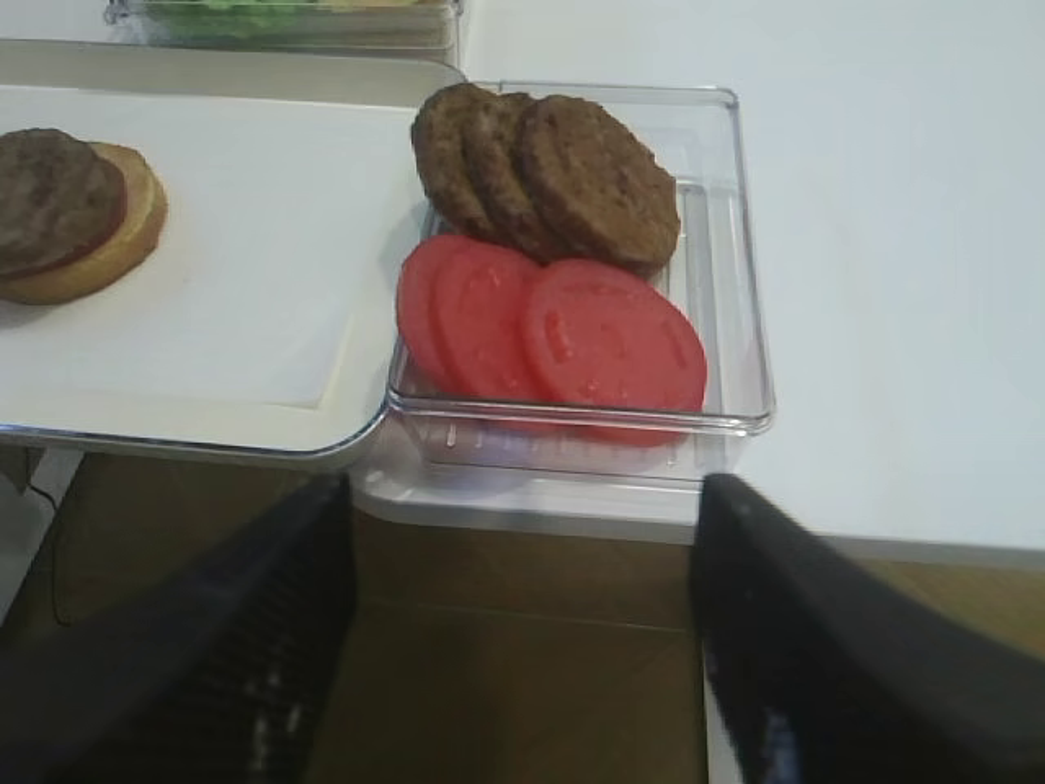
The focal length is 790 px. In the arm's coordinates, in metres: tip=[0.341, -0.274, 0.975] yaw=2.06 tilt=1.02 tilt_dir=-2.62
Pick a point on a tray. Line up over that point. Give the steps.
Tray: at (245, 343)
Going straight down, the gripper lands at: (548, 756)
Offset right in the picture ~ -0.130 m
Offset up in the picture ~ 0.165 m
Picture right, in the arm's axes = (cos(yaw), sin(yaw)) = (cos(2.06), sin(2.06)) = (-0.470, 0.883)
Picture up, in the arm's axes = (-sin(yaw), cos(yaw)) = (-0.883, -0.470)
Move = offset right * picture right + offset up * picture up = -0.130 * (-0.470, 0.883) + 0.165 * (-0.883, -0.470) = (-0.085, -0.192) m
New position = tip + move = (0.341, -0.274) + (-0.085, -0.192) = (0.256, -0.466) m
Length of the move = sqrt((-0.085)**2 + (-0.192)**2) = 0.210 m
Lined up before the move (within 0.02 m)? 0.210 >= 0.02, so no
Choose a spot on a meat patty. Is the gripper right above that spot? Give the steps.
Meat patty: at (62, 196)
Going straight down, the gripper lands at: (548, 756)
Offset right in the picture ~ -0.209 m
Offset up in the picture ~ 0.219 m
Picture right, in the arm's axes = (cos(yaw), sin(yaw)) = (cos(2.06), sin(2.06)) = (-0.470, 0.883)
Picture up, in the arm's axes = (-sin(yaw), cos(yaw)) = (-0.883, -0.470)
Move = offset right * picture right + offset up * picture up = -0.209 * (-0.470, 0.883) + 0.219 * (-0.883, -0.470) = (-0.095, -0.287) m
New position = tip + move = (0.341, -0.274) + (-0.095, -0.287) = (0.246, -0.561) m
Length of the move = sqrt((-0.095)**2 + (-0.287)**2) = 0.302 m
Lined up (within 0.02 m)? 0.302 >= 0.02, so no
